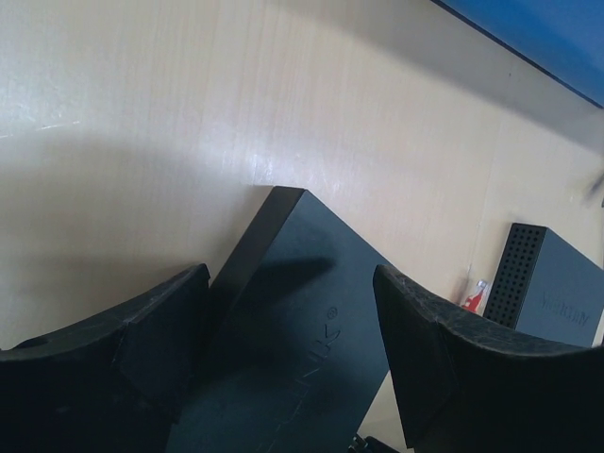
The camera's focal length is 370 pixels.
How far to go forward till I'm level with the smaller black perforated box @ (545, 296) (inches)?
2.1 inches.
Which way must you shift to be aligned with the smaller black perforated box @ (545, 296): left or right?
Right.
